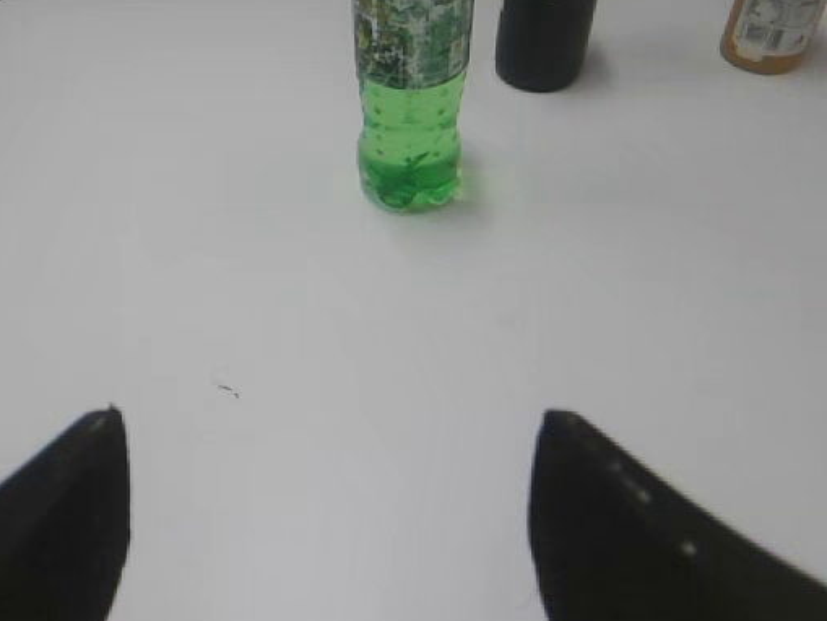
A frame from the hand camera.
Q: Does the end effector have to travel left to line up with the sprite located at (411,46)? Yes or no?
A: No
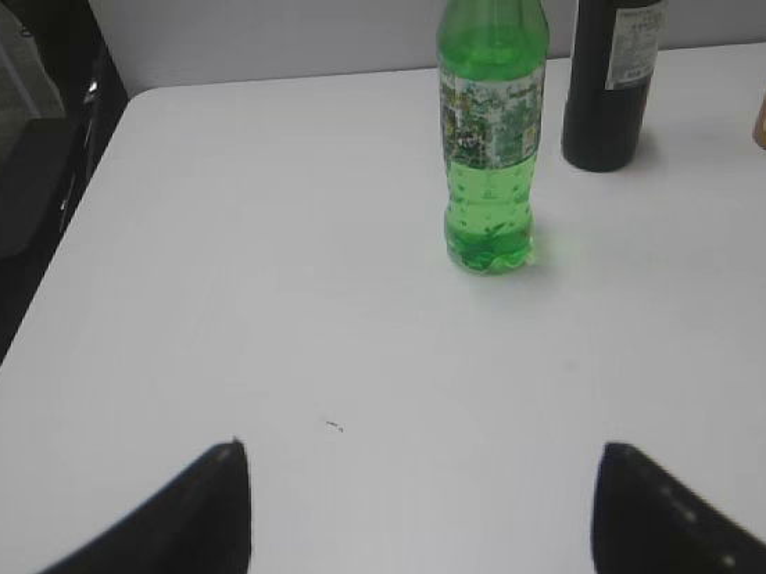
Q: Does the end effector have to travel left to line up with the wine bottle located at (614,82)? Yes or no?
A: No
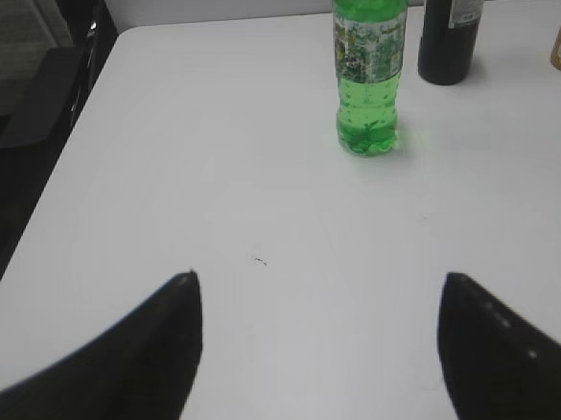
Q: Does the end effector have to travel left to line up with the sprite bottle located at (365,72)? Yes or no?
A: No
